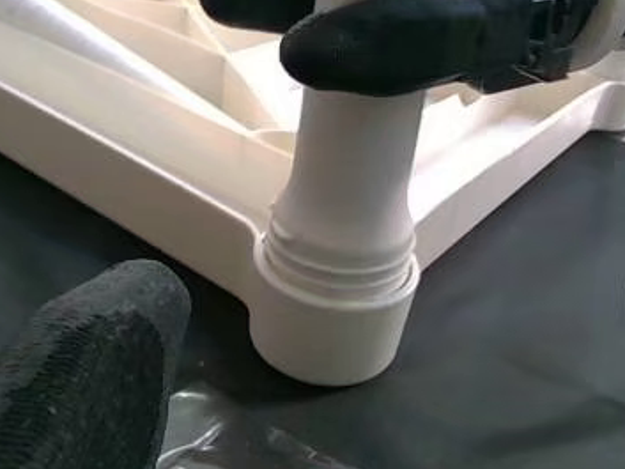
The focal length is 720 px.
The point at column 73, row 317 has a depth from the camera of 0.078 m.
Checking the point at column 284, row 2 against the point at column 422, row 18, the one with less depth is the point at column 422, row 18.
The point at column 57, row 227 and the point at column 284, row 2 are 0.143 m apart.
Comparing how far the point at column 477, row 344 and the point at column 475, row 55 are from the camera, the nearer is the point at column 475, row 55.
